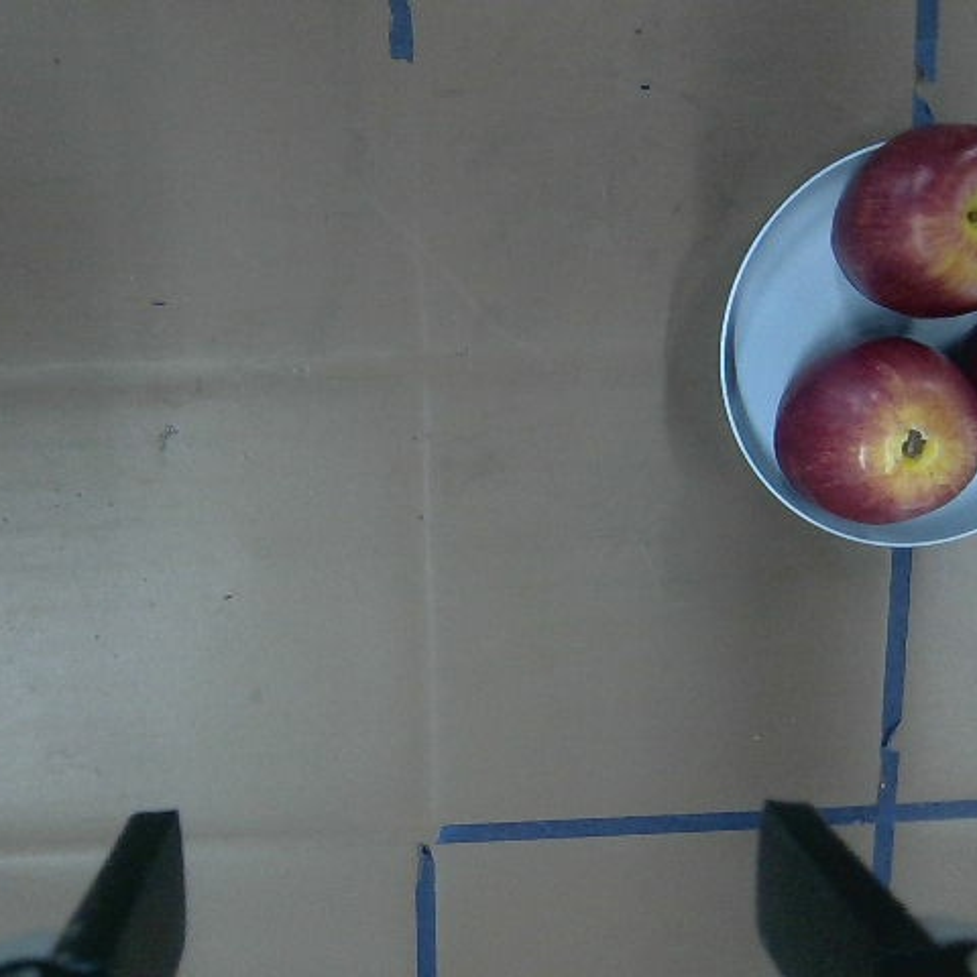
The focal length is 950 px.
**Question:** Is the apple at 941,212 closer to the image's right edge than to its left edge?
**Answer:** yes

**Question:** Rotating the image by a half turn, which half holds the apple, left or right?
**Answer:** left

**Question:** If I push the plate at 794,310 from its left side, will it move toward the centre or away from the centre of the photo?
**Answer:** away from the centre

